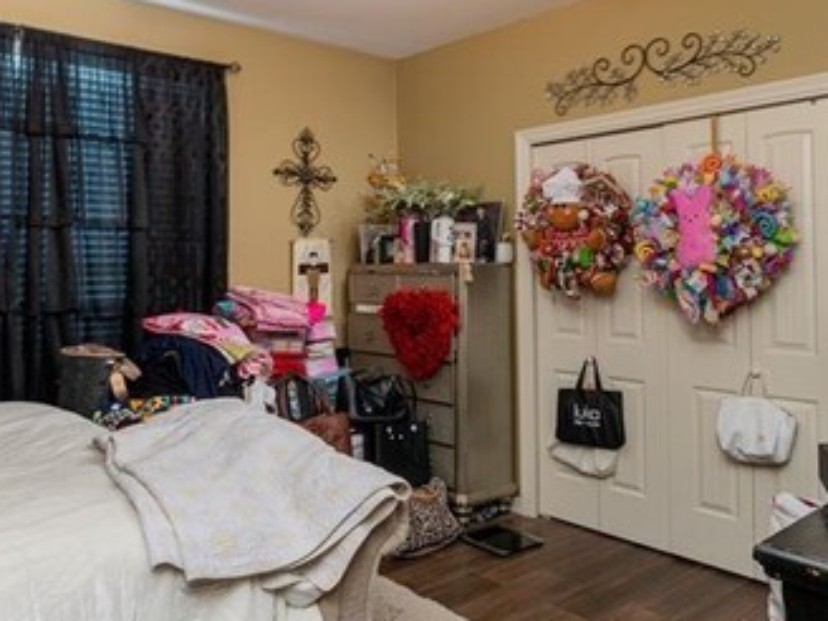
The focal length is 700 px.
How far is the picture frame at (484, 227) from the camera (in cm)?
368.6
